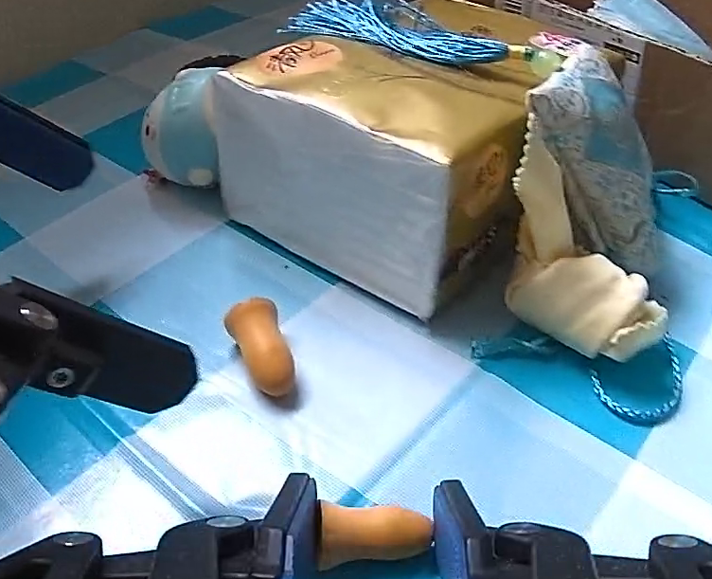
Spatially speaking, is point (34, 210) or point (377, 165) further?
point (34, 210)

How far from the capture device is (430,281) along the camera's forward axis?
0.683 ft

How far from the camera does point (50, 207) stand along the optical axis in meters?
0.27

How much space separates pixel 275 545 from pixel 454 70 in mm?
172

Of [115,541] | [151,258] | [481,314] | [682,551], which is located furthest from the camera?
[151,258]

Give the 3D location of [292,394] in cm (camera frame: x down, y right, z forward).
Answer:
(3.0, -1.8, 19.8)

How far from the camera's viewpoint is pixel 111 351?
0.428ft

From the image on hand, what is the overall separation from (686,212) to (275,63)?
0.18 m

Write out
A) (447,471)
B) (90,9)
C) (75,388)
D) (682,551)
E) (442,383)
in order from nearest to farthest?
(682,551), (75,388), (447,471), (442,383), (90,9)

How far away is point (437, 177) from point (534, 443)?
77 mm

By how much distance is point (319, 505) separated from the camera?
0.15 meters

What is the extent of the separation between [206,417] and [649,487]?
124 millimetres

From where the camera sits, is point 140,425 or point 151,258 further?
point 151,258

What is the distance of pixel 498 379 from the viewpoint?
20.5 cm

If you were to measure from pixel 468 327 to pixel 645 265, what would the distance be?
0.07 meters

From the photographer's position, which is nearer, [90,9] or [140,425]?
[140,425]

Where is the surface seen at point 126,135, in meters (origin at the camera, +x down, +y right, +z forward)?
(-0.073, -0.108, 0.315)

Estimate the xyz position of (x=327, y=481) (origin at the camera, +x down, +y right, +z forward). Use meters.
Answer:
(0.049, -0.008, 0.176)

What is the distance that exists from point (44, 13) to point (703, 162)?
1.208 ft

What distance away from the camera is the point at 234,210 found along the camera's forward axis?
0.25 meters

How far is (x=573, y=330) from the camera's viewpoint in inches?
7.92

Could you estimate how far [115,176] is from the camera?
28.9 cm

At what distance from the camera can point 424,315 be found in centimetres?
21.7
